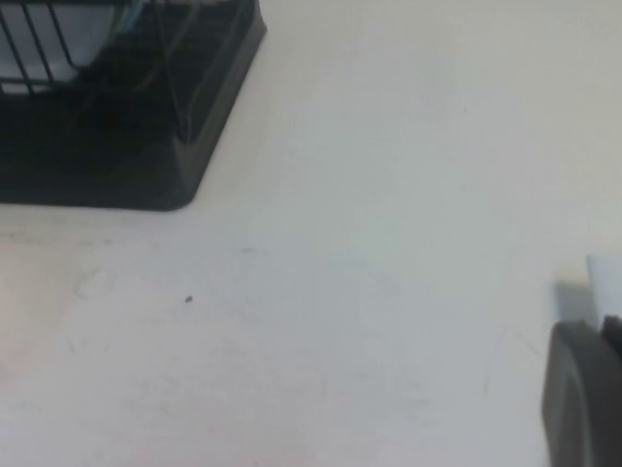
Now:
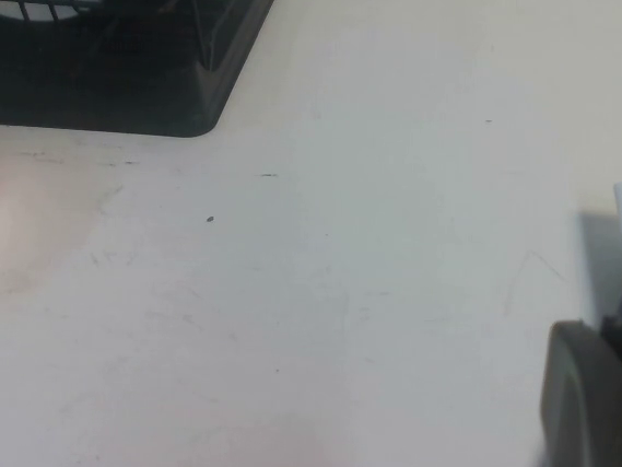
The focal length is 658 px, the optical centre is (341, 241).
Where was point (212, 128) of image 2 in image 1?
[190, 201]
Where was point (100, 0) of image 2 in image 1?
[77, 73]
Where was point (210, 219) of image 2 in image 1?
[188, 299]
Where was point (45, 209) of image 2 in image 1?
[22, 293]
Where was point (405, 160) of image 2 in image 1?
[381, 230]
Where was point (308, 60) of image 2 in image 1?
[285, 127]
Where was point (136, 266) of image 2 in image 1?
[113, 352]
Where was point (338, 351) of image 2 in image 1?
[318, 439]
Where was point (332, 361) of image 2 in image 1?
[312, 450]
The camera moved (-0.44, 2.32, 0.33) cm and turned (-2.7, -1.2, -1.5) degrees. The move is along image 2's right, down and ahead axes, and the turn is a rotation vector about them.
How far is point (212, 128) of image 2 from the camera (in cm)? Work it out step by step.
Same point in image 1: (190, 201)
Lens distortion: small
With the camera's turn undone = (190, 201) rotated by (2.7, 1.2, 1.5) degrees = (205, 166)
Parallax in y = 166 − 128 = 38 px
Pixels from centre = 166 − 241 = -75 px
Depth = (focal length × move down − pixels from centre × move ahead) ÷ parallax = (658 × 2.32 − (-75) × 0.33) ÷ 38 = (1526.56 − (-24.75)) ÷ 38 = 1551.31 ÷ 38 = 40.8 cm
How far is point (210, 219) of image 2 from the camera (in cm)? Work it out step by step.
Same point in image 1: (188, 299)
Lens distortion: small
With the camera's turn undone = (188, 299) rotated by (2.7, 1.2, 1.5) degrees = (202, 264)
Parallax in y = 264 − 219 = 45 px
Pixels from centre = 264 − 241 = 23 px
Depth = (focal length × move down − pixels from centre × move ahead) ÷ parallax = (658 × 2.32 − 23 × 0.33) ÷ 45 = (1526.56 − 7.59) ÷ 45 = 1518.97 ÷ 45 = 33.8 cm
